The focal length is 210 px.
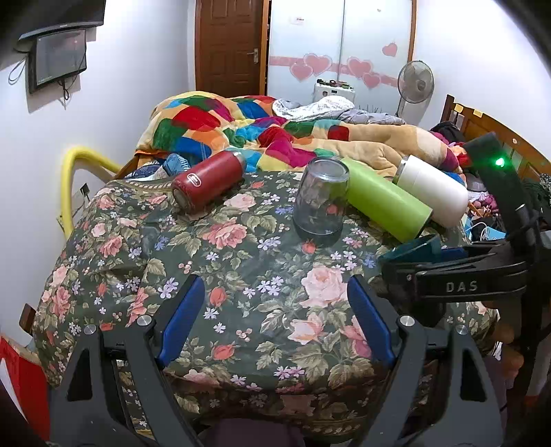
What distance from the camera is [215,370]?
15.2 cm

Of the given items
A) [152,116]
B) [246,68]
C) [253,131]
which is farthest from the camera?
[246,68]

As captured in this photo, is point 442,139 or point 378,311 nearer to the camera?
point 378,311

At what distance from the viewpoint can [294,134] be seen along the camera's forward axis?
0.751 m

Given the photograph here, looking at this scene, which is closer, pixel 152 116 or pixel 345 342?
pixel 345 342

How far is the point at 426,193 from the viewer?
27.0 cm

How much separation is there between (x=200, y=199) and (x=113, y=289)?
0.198m

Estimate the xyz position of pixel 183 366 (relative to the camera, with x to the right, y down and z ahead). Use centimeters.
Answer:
(-8.7, 13.6, 15.0)

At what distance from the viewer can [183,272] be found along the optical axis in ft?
0.743

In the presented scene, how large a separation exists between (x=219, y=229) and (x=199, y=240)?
0.030 meters

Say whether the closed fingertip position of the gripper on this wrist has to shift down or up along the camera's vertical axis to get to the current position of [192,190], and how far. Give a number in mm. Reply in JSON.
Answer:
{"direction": "up", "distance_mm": 76}

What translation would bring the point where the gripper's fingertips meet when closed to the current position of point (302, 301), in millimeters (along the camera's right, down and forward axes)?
(28, 48, 76)

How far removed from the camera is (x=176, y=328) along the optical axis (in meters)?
0.074

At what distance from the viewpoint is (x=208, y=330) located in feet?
0.590

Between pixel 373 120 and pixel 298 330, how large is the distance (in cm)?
82.5

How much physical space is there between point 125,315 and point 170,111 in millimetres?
723

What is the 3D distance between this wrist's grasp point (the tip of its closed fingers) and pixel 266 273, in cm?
10.4

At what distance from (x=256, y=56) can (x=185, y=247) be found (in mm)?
2645

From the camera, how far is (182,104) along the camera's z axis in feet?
2.216

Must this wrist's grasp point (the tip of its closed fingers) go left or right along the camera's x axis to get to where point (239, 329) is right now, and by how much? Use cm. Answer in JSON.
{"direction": "left", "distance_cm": 3.5}

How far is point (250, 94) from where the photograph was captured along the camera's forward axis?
2308mm

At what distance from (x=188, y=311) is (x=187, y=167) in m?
0.529

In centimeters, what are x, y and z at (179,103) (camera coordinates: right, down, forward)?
(-38.3, -46.8, 68.2)

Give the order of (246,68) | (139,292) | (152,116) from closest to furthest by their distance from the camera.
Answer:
(139,292)
(152,116)
(246,68)

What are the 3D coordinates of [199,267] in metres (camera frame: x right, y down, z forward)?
(-0.090, 0.054, 0.233)

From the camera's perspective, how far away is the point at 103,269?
0.807ft

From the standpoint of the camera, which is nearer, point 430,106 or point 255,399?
point 255,399
